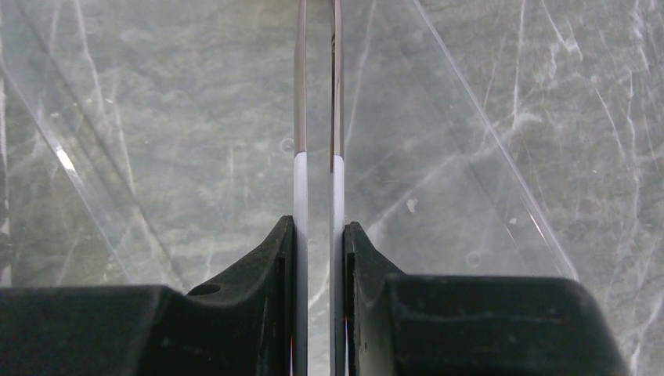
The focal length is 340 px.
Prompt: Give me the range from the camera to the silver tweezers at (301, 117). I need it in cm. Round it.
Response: 22 cm

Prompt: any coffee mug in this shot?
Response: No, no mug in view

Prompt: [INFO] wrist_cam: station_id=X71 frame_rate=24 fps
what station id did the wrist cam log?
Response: The logged station id is X71.

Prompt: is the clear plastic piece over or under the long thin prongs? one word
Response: Under

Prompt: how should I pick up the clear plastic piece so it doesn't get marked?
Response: By the edges, without scraping it

